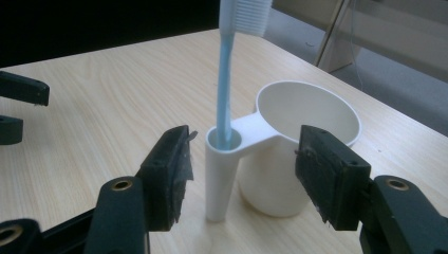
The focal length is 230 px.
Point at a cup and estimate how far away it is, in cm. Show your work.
Location: (294, 103)
Edge pixels: (283, 82), (283, 216)
Apparent span = 216 - 82 = 134 px
Actual span ~ 11.4 cm
Distance from the camera = focal length * actual span / apparent span = 230 * 11.4 / 134 = 19.6 cm
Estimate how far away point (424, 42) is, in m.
1.333
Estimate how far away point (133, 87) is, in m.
0.334
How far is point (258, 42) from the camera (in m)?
0.495
